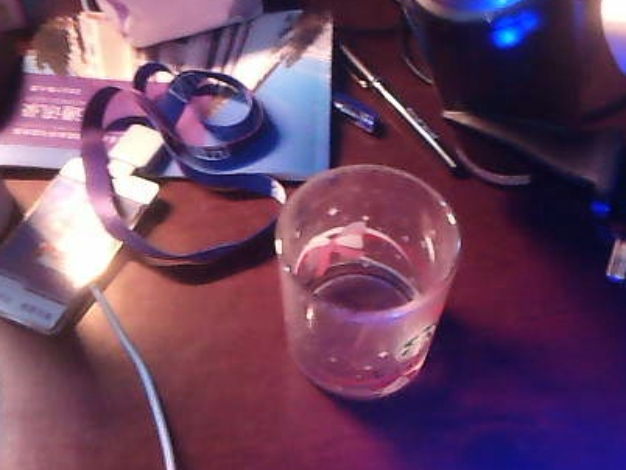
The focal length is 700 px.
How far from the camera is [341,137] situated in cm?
45.0

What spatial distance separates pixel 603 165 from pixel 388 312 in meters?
0.099

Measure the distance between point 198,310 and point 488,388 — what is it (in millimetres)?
154

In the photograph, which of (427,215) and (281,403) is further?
(281,403)

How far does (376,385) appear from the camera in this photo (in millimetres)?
333

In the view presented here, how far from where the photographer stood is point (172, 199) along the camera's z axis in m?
0.421

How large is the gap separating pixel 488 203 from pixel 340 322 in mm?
174

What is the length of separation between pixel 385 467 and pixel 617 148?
0.175 meters

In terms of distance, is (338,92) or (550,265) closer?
(550,265)

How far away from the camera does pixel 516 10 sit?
229 mm

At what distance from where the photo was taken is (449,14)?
0.238m

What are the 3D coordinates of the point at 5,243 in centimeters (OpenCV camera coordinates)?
(-17.0, 0.5, 39.4)

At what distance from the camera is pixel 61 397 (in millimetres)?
349

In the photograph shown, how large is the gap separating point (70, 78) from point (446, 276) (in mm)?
305

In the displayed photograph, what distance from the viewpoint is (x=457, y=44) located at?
0.252 metres

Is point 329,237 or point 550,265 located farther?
point 550,265

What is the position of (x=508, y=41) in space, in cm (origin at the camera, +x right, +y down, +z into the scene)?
(6.8, -6.7, 24.2)

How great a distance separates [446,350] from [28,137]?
0.281 meters

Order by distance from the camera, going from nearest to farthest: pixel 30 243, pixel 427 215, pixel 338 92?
pixel 427 215 < pixel 30 243 < pixel 338 92

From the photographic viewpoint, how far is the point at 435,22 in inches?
9.68

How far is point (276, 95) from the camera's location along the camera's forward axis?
45.7 centimetres

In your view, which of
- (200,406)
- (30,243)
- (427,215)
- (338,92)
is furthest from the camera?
(338,92)

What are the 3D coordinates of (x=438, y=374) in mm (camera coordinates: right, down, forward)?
(63, 70, 358)
